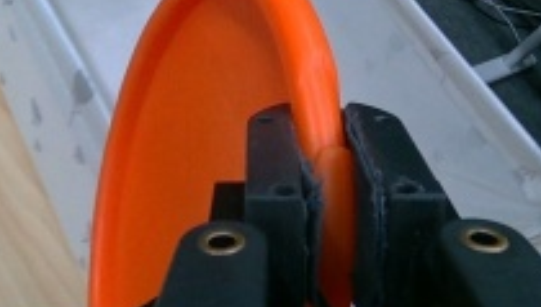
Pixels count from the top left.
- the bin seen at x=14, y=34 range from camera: 14.4 in
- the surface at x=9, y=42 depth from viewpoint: 15.0 in
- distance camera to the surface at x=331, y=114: 4.0 in
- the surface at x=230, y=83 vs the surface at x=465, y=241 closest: the surface at x=465, y=241
